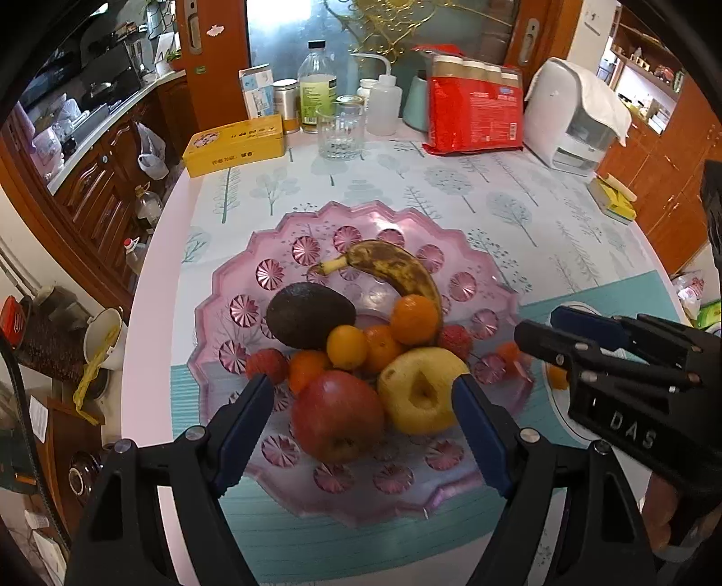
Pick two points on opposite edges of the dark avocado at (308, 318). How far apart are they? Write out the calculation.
Physical span ≈ 5.8 cm
Edges: (294, 348), (325, 286)
Span in the image = √((325 − 294)² + (348 − 286)²) = 69 px
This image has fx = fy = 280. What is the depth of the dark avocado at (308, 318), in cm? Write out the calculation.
Distance from the camera = focal length × physical span / span in the image = 280 × 5.8 / 69 = 23.5 cm
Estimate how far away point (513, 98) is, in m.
0.400
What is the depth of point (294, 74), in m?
0.406
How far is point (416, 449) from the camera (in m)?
0.194
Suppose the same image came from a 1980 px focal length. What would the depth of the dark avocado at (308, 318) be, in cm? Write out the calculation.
Distance from the camera = focal length × physical span / span in the image = 1980 × 5.8 / 69 = 166.4 cm
